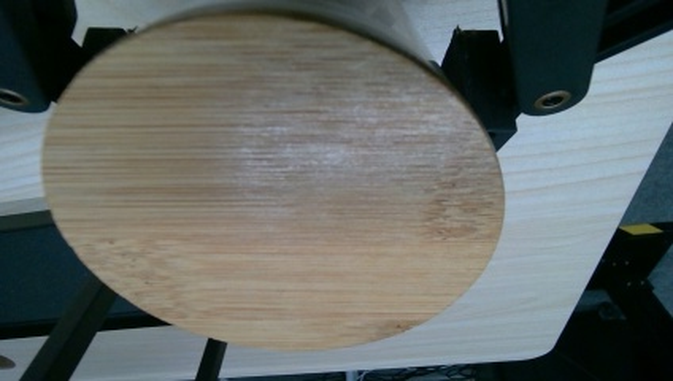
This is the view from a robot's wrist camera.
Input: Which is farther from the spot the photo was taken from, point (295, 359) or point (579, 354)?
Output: point (579, 354)
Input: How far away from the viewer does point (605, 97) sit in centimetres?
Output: 14.8
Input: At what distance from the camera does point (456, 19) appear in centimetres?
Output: 12.9
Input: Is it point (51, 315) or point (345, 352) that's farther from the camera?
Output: point (345, 352)
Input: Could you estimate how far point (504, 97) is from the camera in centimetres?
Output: 7.6
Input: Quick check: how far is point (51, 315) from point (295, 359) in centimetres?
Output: 20.5
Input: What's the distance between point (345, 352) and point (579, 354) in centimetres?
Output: 133.8
